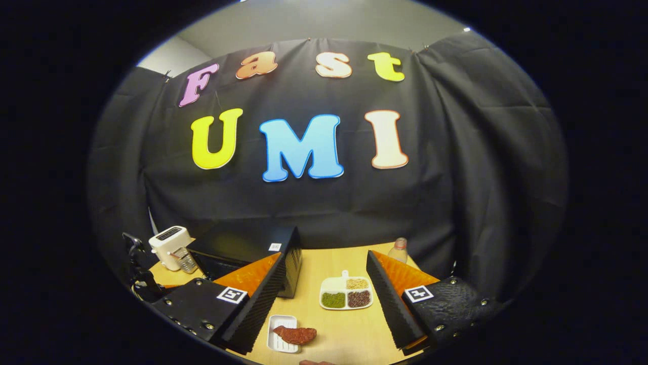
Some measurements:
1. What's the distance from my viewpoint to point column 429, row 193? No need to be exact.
About 647 millimetres
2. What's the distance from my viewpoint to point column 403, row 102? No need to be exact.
About 630 millimetres
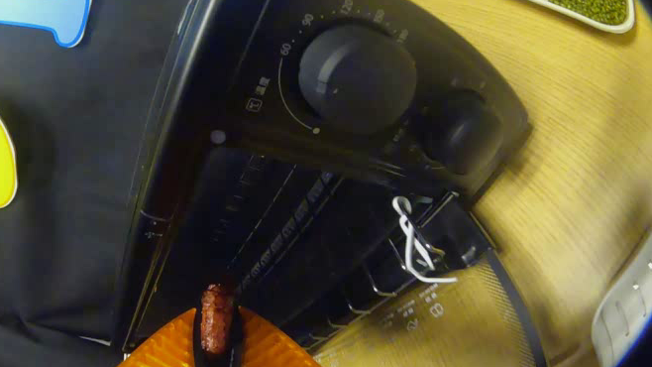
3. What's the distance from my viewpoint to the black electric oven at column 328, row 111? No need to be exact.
About 91 millimetres
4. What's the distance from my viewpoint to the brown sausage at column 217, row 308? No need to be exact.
About 104 millimetres
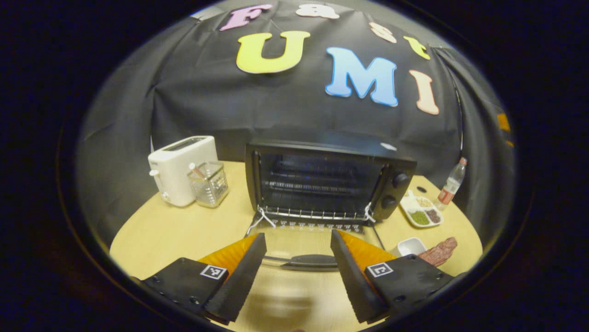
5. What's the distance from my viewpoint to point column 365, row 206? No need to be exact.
About 312 millimetres
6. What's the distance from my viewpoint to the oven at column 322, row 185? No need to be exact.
About 404 millimetres
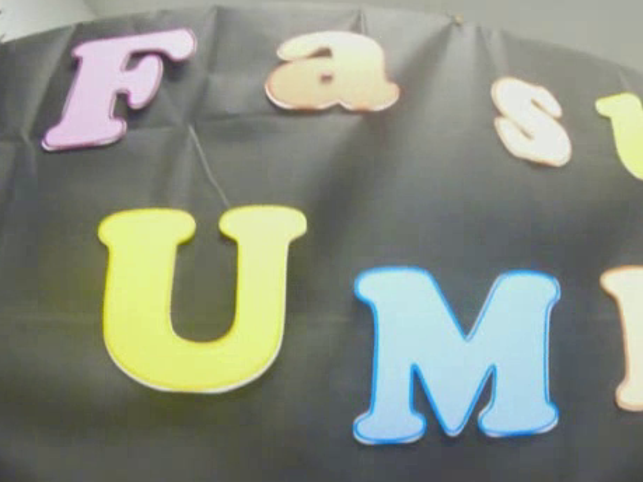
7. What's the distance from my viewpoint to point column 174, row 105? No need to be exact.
About 855 millimetres
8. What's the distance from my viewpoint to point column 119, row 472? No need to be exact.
About 585 millimetres
